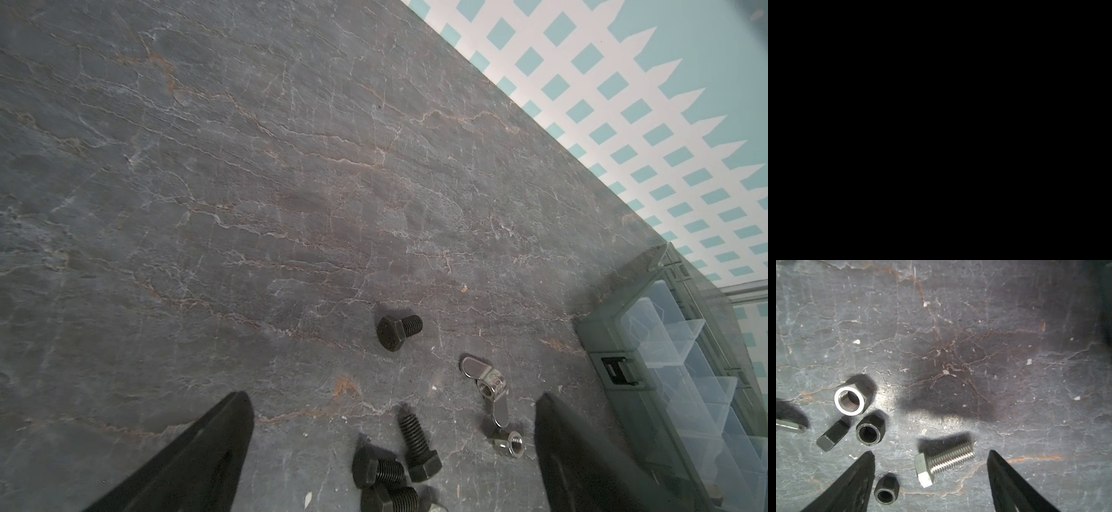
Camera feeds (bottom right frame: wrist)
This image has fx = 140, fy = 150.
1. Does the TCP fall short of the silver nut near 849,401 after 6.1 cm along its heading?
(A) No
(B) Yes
(A) No
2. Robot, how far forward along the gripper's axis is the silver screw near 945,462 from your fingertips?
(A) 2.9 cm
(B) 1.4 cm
(B) 1.4 cm
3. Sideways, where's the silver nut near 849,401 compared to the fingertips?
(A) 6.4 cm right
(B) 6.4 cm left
(B) 6.4 cm left
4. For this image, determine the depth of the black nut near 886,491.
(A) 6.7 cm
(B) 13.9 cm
(B) 13.9 cm
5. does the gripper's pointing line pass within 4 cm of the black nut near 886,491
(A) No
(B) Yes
(A) No
